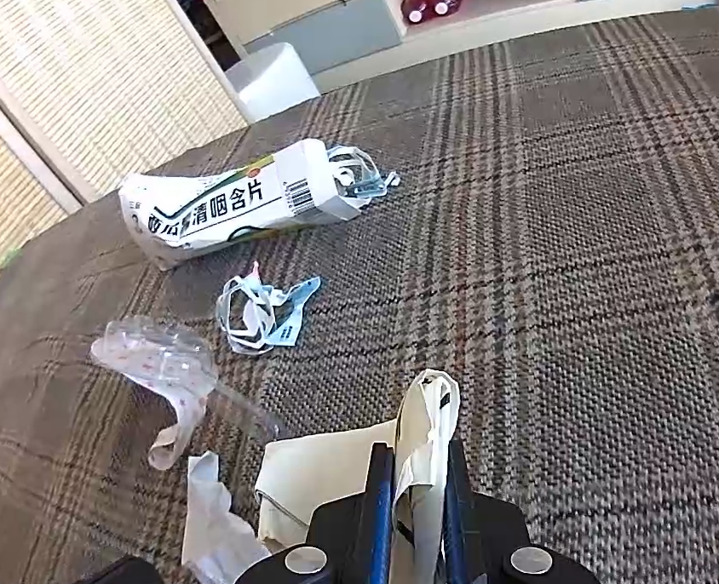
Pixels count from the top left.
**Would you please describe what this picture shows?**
A black gripper holds a piece of cream-coloured material above a brown plaid fabric surface scattered with packaging and crumpled scraps.

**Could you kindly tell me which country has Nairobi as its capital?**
Kenya

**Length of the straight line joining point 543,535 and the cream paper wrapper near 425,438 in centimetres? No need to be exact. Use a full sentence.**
Between point 543,535 and the cream paper wrapper near 425,438, the distance is 7cm.

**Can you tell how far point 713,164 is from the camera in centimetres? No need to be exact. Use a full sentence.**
From the lens, point 713,164 is about 21cm away.

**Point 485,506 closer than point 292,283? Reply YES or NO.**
YES

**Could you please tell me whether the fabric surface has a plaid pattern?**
Yes, the fabric has a plaid pattern.

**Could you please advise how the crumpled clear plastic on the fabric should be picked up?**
Pinch it gently by an edge

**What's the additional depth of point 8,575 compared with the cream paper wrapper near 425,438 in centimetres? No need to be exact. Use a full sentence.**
The range offset of point 8,575 beyond the cream paper wrapper near 425,438 is 13cm.

